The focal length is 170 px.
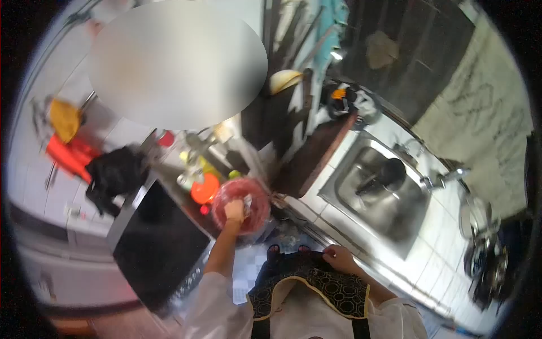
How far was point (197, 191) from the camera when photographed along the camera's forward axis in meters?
0.707

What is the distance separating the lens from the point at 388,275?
1.696 feet

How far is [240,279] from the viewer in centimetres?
122.8

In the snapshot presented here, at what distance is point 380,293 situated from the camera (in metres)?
0.314

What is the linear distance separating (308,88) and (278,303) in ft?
1.602

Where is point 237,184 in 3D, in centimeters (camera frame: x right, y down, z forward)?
(-14.8, 4.1, 69.2)

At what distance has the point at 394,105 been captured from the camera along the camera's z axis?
709 millimetres

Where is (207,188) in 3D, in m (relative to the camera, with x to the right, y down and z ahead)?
(-0.283, 0.060, 0.708)

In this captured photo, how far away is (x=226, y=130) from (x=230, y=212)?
0.352m

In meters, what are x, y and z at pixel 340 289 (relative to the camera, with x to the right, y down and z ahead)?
(0.136, 0.233, 0.279)

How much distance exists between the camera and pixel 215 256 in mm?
411

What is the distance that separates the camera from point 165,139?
29.96 inches

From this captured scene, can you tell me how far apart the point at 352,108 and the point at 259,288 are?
2.492ft

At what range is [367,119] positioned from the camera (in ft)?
2.220

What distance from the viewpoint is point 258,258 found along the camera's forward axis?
1.282m
